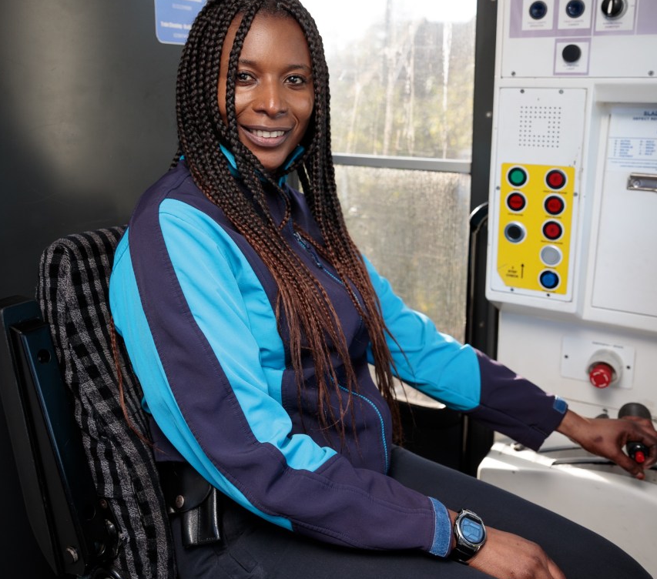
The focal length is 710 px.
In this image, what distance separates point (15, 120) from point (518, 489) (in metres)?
1.48

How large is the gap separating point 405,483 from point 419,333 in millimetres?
345

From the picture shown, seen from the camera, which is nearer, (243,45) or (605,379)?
(243,45)

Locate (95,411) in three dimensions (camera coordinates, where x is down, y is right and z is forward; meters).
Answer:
(0.20, -0.38, 1.16)

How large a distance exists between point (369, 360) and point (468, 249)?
72cm

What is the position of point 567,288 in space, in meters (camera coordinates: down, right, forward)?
(0.00, 0.59, 1.76)

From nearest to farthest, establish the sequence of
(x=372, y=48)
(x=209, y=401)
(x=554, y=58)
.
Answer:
(x=209, y=401), (x=554, y=58), (x=372, y=48)

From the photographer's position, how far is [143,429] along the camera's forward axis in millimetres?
1245

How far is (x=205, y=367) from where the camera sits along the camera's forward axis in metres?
1.10

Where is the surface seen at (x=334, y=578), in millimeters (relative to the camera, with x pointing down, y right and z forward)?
(470, 10, 1164)

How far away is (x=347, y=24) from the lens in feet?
7.52

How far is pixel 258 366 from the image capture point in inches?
46.2

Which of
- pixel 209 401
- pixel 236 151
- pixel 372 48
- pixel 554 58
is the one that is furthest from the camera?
pixel 372 48

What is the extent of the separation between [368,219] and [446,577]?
1507 millimetres

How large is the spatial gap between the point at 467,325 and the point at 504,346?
7.8 inches

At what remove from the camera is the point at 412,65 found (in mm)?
2221

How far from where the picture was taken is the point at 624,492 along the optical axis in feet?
5.55

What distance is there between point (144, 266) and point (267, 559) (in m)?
0.53

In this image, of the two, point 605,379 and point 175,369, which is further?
point 605,379

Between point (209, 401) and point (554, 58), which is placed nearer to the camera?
point (209, 401)

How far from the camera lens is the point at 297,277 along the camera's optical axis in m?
1.28

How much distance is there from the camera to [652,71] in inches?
59.6

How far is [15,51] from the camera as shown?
1.48 meters
